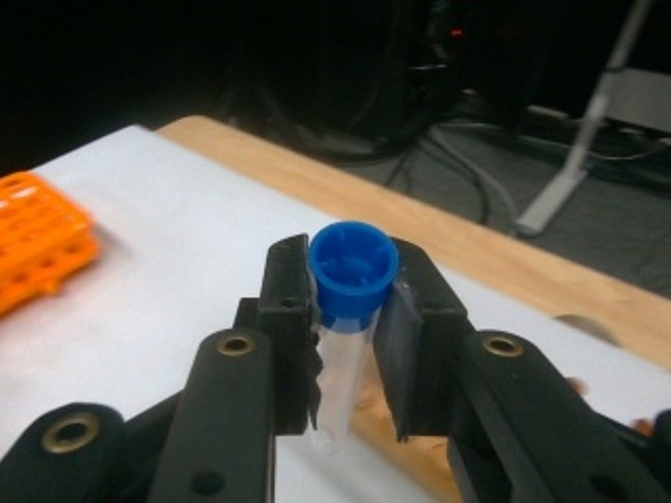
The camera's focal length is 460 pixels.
I want to know how far the spot at [91, 32] is from the camera.
(A) 0.53 meters (B) 1.05 meters
=> B
What's the 3D distance the spot at [370, 256] to the spot at [91, 32]?
(A) 1.25 meters (B) 0.78 meters
=> A
Compute the depth of the spot at [468, 212] in camera coordinates.
(A) 6.92 meters (B) 14.78 meters (C) 1.52 meters (D) 3.24 meters
=> C
